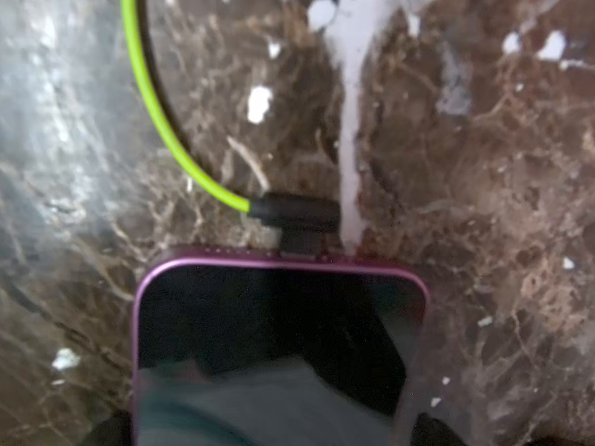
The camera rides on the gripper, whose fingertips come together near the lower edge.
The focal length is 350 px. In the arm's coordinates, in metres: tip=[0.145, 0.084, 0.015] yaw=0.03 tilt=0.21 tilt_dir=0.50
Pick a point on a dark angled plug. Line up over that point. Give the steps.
Dark angled plug: at (294, 219)
Spot straight below the gripper: (268, 437)
Error right in the image: about 0.007 m
Error up in the image: about 0.057 m
Image right, in the arm's axes = (cos(yaw), sin(yaw)) = (cos(0.03), sin(0.03)) = (1.000, 0.030)
Image up, in the arm's axes = (-sin(yaw), cos(yaw)) = (-0.030, 1.000)
Move = error right * image right + error up * image up = 0.007 * (1.000, 0.030) + 0.057 * (-0.030, 1.000) = (0.005, 0.057) m
New position = tip + move = (0.145, 0.084) + (0.005, 0.057) = (0.150, 0.141) m
Distance to move = sqrt(0.005^2 + 0.057^2) = 0.057 m
Lined up already (within 0.02 m)? 0.057 >= 0.02, so no
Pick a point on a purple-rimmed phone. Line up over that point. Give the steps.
Purple-rimmed phone: at (274, 318)
Spot straight below the gripper: (268, 437)
Error right in the image: about 0.002 m
Error up in the image: about 0.035 m
Image right, in the arm's axes = (cos(yaw), sin(yaw)) = (cos(0.03), sin(0.03)) = (1.000, 0.030)
Image up, in the arm's axes = (-sin(yaw), cos(yaw)) = (-0.030, 1.000)
Move = error right * image right + error up * image up = 0.002 * (1.000, 0.030) + 0.035 * (-0.030, 1.000) = (0.001, 0.035) m
New position = tip + move = (0.145, 0.084) + (0.001, 0.035) = (0.146, 0.119) m
Distance to move = sqrt(0.001^2 + 0.035^2) = 0.035 m
Lined up already (within 0.02 m)? 0.035 >= 0.02, so no
